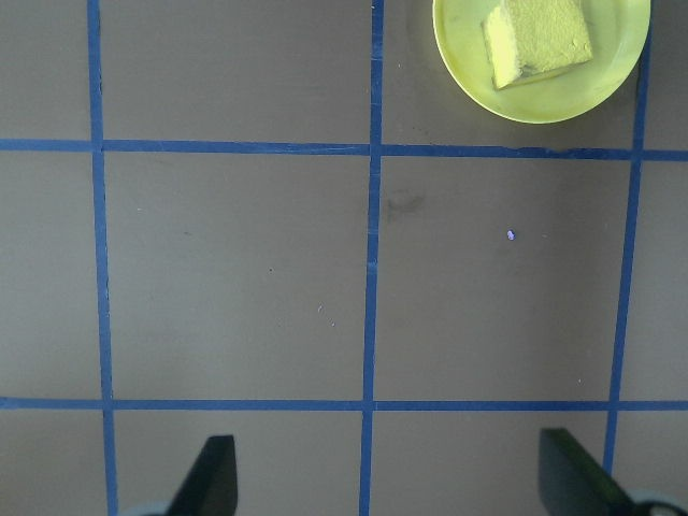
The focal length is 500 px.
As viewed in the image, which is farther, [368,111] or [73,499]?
[73,499]

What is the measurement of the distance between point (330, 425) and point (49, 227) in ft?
1.039

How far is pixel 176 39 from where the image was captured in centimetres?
42.8

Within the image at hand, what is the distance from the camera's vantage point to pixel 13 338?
1.509 ft

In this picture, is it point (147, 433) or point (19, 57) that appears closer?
point (19, 57)

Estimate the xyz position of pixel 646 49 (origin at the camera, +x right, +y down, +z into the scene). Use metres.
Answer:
(0.266, -0.185, 0.441)

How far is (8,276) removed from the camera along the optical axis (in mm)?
452

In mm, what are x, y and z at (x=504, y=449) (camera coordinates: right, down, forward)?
(154, 190, 490)

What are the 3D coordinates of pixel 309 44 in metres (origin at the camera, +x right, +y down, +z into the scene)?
(-0.034, -0.185, 0.432)

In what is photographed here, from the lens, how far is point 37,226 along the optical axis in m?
0.446

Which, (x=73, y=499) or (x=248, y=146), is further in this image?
(x=73, y=499)

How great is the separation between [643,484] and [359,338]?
32.7cm

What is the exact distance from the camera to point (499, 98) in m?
0.435

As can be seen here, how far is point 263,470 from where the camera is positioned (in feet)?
1.593

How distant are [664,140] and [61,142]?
21.34 inches

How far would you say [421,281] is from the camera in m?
0.464

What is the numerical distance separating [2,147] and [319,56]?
0.291 meters

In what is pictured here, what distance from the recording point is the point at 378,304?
0.466 m

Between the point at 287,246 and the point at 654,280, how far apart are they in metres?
0.348

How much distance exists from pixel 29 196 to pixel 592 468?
1.586 feet

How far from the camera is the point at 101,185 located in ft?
1.454
